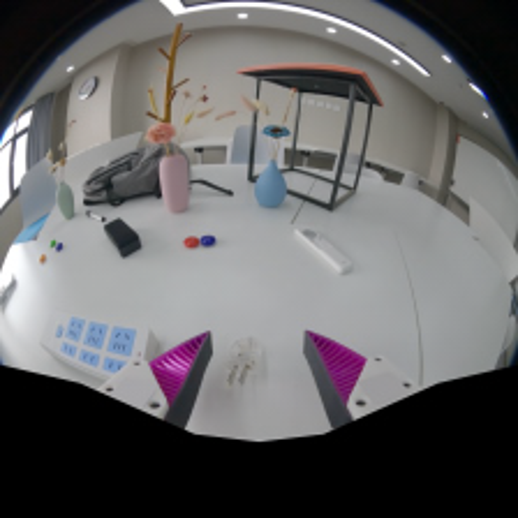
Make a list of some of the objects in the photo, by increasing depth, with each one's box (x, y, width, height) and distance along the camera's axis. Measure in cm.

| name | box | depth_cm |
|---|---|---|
| black rectangular box | [104, 220, 37, 37] | 34.8 |
| red round object | [183, 236, 16, 11] | 38.2 |
| dark blue round object | [201, 236, 14, 11] | 38.6 |
| white remote control | [294, 229, 58, 44] | 41.4 |
| pink vase | [160, 155, 30, 58] | 43.5 |
| blue vase | [254, 160, 33, 48] | 51.6 |
| gray backpack | [83, 146, 81, 60] | 52.8 |

